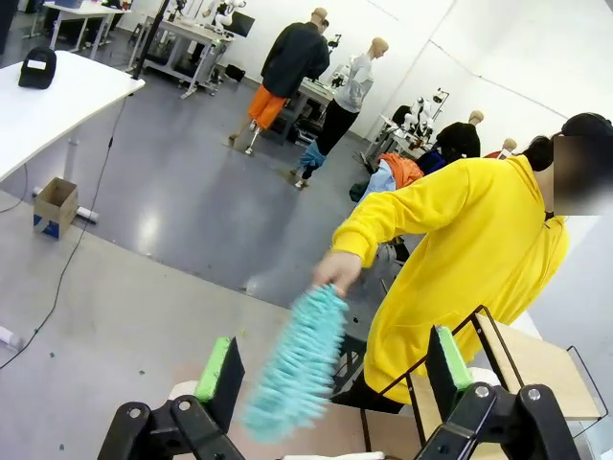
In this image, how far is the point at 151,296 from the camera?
5.344ft

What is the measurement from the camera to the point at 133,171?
88.74 inches

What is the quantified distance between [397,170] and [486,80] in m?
3.963

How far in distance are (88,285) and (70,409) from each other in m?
0.652

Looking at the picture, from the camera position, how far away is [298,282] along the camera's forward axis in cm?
231.9

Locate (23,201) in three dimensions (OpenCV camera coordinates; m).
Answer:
(-1.689, -0.269, 1.499)

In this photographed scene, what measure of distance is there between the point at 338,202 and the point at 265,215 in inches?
43.92

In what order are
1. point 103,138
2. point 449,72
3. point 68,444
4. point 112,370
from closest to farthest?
point 68,444
point 112,370
point 103,138
point 449,72

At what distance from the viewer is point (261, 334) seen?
1824 mm

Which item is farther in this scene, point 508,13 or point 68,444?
point 508,13

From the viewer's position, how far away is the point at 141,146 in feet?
8.254

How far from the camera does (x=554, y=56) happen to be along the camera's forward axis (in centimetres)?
328.8

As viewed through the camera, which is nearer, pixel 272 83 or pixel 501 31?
pixel 272 83

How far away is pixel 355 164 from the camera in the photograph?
193.79 inches

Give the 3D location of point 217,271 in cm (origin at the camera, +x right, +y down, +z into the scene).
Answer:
(-57.3, 14.2, 201.5)

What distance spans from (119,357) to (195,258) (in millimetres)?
824

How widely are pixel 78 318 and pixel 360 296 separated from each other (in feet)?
5.747

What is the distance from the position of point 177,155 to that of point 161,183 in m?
0.478

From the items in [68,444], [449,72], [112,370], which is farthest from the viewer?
[449,72]

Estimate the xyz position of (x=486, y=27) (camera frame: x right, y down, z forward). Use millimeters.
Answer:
(2981, -3809, 4601)

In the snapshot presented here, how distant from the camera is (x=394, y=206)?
642mm

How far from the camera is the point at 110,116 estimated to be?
2614mm

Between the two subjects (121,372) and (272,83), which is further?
(272,83)
